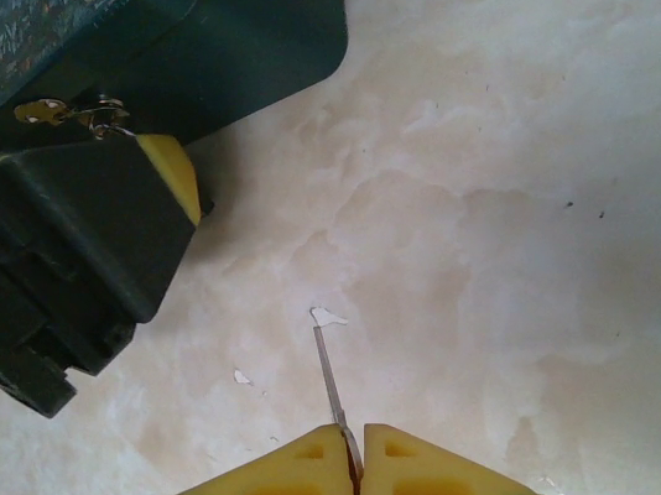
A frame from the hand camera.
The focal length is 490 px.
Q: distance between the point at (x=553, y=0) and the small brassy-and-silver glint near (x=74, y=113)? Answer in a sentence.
The actual distance between the point at (x=553, y=0) and the small brassy-and-silver glint near (x=74, y=113) is close to 148 millimeters.
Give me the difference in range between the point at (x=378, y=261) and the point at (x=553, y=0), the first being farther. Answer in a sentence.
The point at (x=378, y=261) is more remote from the camera than the point at (x=553, y=0) by 32 millimeters.
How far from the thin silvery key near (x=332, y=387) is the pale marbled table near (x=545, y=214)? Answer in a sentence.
From the pale marbled table near (x=545, y=214) to the thin silvery key near (x=332, y=387) it is 90 millimeters.
